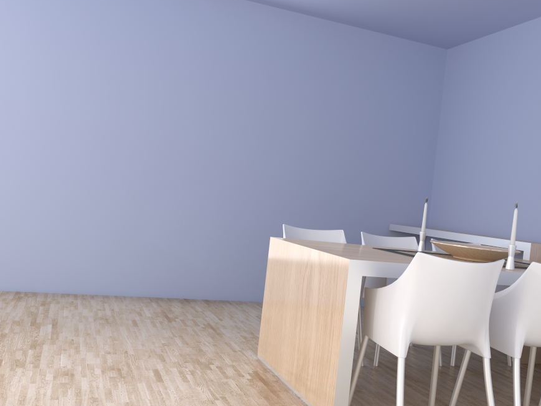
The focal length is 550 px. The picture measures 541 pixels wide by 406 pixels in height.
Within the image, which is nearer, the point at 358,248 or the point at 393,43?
the point at 358,248

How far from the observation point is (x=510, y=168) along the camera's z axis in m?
4.68

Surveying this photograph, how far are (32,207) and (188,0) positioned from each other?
2166mm

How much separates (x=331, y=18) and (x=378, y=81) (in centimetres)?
77

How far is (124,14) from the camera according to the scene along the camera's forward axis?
4.59m

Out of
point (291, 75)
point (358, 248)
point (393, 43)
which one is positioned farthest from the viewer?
point (393, 43)

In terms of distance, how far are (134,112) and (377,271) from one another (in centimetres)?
297

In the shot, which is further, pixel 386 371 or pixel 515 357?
pixel 386 371

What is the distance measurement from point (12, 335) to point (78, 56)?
234cm

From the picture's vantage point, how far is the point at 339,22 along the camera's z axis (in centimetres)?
522

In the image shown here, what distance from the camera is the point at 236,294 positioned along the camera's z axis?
5013 mm

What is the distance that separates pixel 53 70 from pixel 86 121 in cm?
46

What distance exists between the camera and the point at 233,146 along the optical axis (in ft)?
16.2

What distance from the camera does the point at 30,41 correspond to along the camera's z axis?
14.3 ft

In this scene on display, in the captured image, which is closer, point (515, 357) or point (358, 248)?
point (515, 357)

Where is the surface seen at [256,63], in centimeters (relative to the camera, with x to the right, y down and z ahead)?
(-12, -127, 499)

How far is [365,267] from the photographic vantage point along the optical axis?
7.77 feet

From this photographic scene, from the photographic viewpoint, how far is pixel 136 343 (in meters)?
3.30

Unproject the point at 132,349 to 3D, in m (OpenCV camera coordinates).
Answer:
(-0.78, 0.84, 3.17)

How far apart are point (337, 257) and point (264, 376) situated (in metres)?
0.90

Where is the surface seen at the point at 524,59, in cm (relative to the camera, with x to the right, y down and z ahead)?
(216, -122, 466)

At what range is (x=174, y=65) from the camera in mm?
4743

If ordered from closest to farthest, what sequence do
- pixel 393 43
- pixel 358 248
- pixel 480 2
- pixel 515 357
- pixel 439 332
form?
pixel 439 332, pixel 515 357, pixel 358 248, pixel 480 2, pixel 393 43
